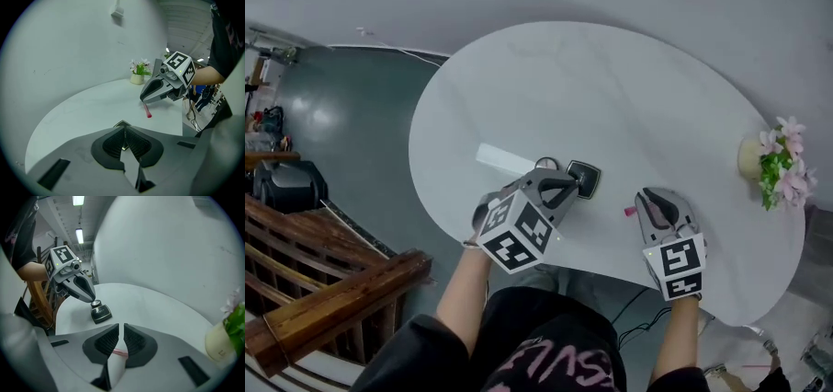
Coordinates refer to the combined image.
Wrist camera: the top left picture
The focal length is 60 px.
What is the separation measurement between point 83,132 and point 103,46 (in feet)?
1.548

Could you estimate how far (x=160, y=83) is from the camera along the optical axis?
17.6 centimetres

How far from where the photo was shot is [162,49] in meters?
1.013

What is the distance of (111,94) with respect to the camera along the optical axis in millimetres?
320

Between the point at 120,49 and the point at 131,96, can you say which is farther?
the point at 120,49

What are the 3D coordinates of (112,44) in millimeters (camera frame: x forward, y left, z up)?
(328, 76, 383)

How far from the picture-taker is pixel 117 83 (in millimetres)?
439

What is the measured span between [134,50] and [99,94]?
1.812 ft

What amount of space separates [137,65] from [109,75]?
0.223 metres

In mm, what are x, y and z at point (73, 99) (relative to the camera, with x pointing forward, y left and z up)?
(266, 268, -9)

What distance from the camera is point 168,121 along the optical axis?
17.8 cm

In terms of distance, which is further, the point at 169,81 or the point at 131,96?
the point at 131,96

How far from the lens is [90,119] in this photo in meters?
0.186

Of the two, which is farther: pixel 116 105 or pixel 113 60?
pixel 113 60

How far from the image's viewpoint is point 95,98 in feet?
0.938

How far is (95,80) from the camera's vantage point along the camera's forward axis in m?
0.380

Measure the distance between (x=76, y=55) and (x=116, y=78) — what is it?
35.5 cm
